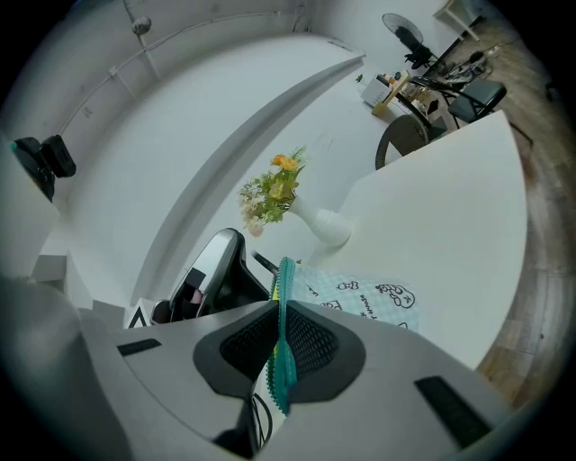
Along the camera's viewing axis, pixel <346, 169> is 89.1 cm out.
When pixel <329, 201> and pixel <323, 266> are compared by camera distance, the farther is pixel <329, 201>.
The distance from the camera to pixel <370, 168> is 93.7 cm.
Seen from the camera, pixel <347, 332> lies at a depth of 5.8 cm.
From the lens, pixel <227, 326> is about 6.4 cm away.
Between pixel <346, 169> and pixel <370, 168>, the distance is 25.9 cm.
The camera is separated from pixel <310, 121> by 90.6 cm.
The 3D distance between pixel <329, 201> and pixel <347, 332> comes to 86.0 cm.
